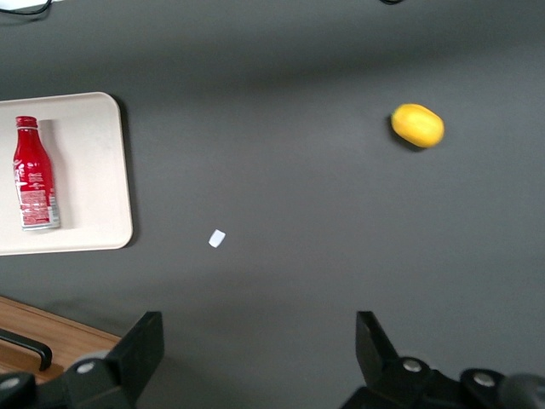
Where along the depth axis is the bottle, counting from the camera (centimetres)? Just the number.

52.8

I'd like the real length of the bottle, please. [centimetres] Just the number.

18.5

